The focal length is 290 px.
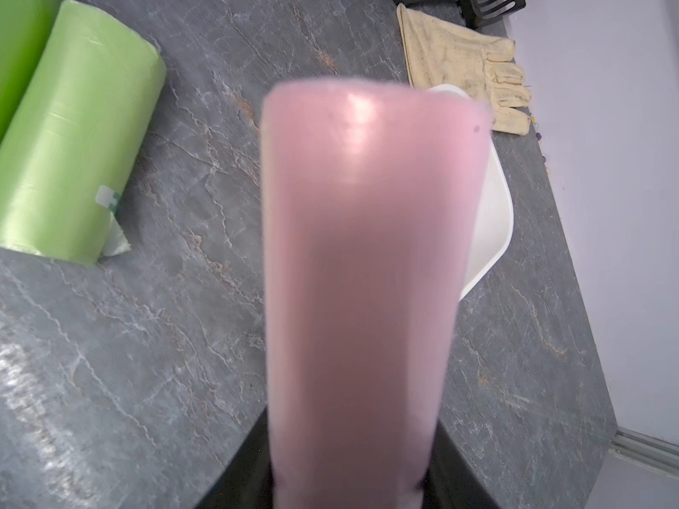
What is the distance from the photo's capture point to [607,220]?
17.34 inches

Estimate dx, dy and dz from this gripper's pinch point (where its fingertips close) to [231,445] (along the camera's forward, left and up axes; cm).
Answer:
(11.3, 8.0, -8.0)

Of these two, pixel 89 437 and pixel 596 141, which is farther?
pixel 596 141

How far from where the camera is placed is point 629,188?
0.411 meters

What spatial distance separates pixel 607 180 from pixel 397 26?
38.2 centimetres

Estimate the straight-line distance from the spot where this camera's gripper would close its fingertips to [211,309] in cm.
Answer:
14.7

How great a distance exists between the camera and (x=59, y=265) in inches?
6.66

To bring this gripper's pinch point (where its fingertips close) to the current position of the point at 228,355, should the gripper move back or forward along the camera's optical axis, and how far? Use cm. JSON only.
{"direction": "forward", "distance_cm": 11.6}

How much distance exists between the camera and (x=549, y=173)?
1.580 ft

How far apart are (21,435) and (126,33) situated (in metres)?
0.212

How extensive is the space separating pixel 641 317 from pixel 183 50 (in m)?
0.677

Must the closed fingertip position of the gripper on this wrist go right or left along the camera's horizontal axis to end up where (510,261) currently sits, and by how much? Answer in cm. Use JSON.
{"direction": "right", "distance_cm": 24.4}

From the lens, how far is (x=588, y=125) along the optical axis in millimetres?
424

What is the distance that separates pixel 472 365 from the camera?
0.350 m

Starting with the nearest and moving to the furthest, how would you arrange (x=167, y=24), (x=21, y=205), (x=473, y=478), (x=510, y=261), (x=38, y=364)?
1. (x=473, y=478)
2. (x=21, y=205)
3. (x=38, y=364)
4. (x=167, y=24)
5. (x=510, y=261)

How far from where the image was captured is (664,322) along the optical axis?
0.427 m

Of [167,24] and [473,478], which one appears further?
[167,24]

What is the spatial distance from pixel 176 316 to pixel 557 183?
0.576 metres

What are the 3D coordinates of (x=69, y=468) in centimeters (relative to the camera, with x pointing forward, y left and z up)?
(16.7, 15.4, -11.4)

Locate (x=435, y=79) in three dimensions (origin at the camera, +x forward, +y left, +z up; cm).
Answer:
(34.0, -11.6, 19.7)

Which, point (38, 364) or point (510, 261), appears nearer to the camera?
point (38, 364)

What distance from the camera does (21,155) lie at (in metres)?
0.135

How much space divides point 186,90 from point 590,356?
2.282 ft

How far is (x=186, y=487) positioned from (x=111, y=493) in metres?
0.041

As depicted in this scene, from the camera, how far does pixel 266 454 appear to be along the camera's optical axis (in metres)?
0.070

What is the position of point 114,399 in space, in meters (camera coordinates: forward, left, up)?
(0.178, 0.139, -0.083)

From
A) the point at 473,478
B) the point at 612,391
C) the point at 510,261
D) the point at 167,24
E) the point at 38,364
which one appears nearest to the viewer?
the point at 473,478
